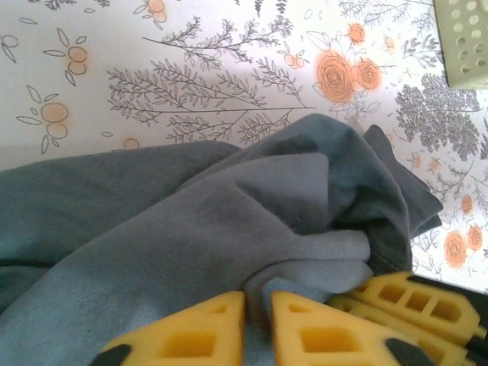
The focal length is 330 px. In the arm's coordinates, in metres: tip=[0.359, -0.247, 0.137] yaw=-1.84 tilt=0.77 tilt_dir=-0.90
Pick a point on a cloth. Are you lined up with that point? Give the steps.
Cloth: pixel (142, 233)
Going straight down, the gripper lands at: (257, 305)
Gap right in the image ~ -0.023 m
Gap up in the image ~ 0.021 m
Image right, in the arm's axes = (cos(yaw), sin(yaw)) = (cos(-1.84), sin(-1.84)) = (-0.266, -0.964)
Image up, in the arm's axes = (-sin(yaw), cos(yaw)) = (0.964, -0.266)
Move = gap right * image right + gap up * image up = -0.023 * (-0.266, -0.964) + 0.021 * (0.964, -0.266) = (0.026, 0.017) m
Target = tip + move = (0.359, -0.247) + (0.026, 0.017) = (0.385, -0.230) m
Distance to move = sqrt(0.026**2 + 0.017**2) = 0.031 m
Lined up (within 0.02 m)? 0.031 >= 0.02, so no
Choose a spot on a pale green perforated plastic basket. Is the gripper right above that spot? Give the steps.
Pale green perforated plastic basket: pixel (478, 23)
Going straight down, the gripper lands at: (257, 305)
Gap right in the image ~ 0.294 m
Gap up in the image ~ 0.225 m
Image right, in the arm's axes = (cos(yaw), sin(yaw)) = (cos(-1.84), sin(-1.84)) = (-0.266, -0.964)
Image up, in the arm's axes = (-sin(yaw), cos(yaw)) = (0.964, -0.266)
Move = gap right * image right + gap up * image up = 0.294 * (-0.266, -0.964) + 0.225 * (0.964, -0.266) = (0.139, -0.343) m
Target = tip + move = (0.359, -0.247) + (0.139, -0.343) = (0.498, -0.590) m
Distance to move = sqrt(0.139**2 + (-0.343)**2) = 0.370 m
Lined up (within 0.02 m)? 0.370 >= 0.02, so no
